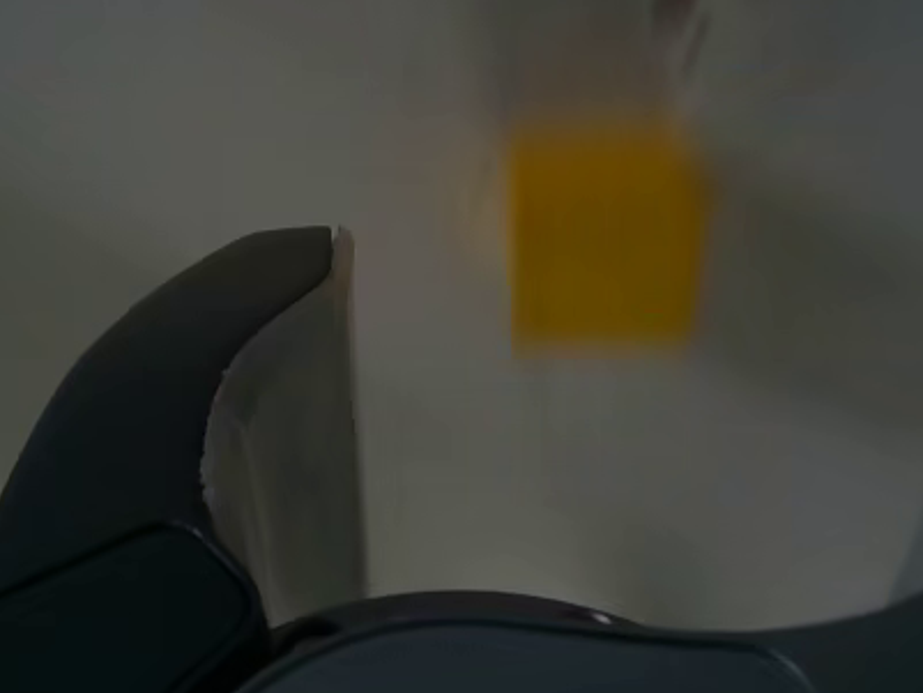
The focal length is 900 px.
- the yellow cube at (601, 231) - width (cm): 4
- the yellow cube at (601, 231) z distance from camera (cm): 20
